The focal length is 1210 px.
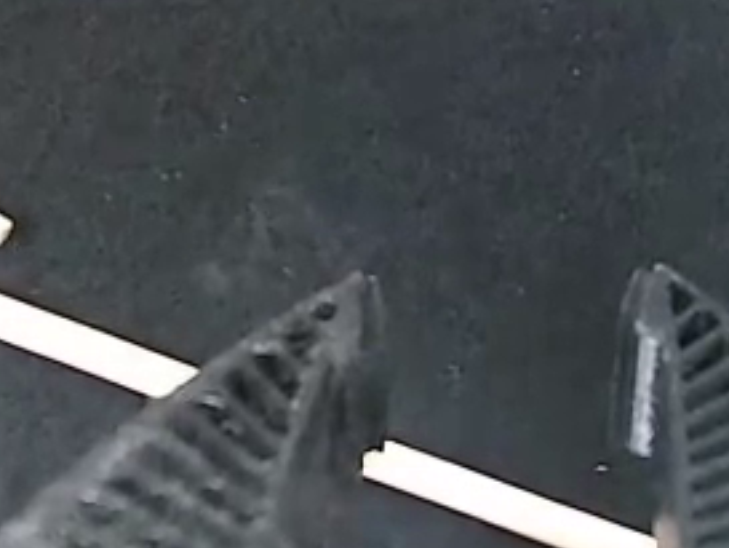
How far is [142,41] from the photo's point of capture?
19.7 centimetres

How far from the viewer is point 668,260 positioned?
0.633 ft

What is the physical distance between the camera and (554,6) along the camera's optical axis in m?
0.20

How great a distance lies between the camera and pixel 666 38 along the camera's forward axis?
201 mm

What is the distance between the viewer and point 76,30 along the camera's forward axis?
19.7 cm

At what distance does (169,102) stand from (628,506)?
0.311 ft

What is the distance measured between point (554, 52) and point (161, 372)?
8.1 cm

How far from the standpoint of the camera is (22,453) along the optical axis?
0.18m

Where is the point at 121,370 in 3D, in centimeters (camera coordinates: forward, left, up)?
(18.6, 3.6, -1.4)

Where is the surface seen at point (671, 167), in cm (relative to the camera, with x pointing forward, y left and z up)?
(19.7, -5.1, 1.7)

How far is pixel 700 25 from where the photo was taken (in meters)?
0.20

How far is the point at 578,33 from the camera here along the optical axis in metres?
0.20

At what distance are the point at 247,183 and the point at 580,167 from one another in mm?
54

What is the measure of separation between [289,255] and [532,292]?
0.04 meters

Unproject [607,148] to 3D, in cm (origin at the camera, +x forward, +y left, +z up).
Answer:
(19.7, -4.0, 2.0)

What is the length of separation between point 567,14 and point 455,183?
3.6cm

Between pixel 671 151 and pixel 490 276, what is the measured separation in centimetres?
3.8

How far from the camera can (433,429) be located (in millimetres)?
186
